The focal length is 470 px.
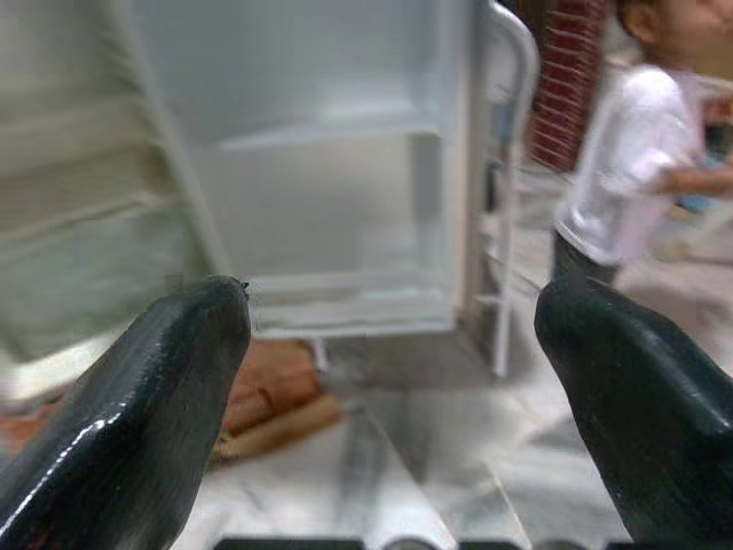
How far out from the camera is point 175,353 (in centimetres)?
6.8

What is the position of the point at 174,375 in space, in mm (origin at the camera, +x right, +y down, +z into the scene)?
(-27, 14, 66)

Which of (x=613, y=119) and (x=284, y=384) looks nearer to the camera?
(x=613, y=119)

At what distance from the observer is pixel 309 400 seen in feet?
3.252

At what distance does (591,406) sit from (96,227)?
2.976ft

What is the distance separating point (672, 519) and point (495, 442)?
89.6cm

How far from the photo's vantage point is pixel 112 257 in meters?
0.857

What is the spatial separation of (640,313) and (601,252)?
0.877m

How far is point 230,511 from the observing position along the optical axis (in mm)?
837

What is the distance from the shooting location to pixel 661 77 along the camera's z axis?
75.0cm

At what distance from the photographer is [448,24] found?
50.4cm

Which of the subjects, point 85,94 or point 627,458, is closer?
point 627,458

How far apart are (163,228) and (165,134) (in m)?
0.332

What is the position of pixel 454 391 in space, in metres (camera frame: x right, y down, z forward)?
(0.180, 0.242, 0.987)

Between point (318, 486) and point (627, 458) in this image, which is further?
point (318, 486)

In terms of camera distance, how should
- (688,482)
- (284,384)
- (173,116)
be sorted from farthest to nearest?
(284,384) → (173,116) → (688,482)

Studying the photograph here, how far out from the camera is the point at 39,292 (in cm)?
82.9

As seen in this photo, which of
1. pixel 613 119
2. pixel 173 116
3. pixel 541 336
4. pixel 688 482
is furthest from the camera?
pixel 613 119

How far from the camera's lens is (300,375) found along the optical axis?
3.118ft

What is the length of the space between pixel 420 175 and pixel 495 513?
0.590m

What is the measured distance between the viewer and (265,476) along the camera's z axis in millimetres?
882

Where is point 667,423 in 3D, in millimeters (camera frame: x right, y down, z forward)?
(42, 20, 65)

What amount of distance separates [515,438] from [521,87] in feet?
2.059
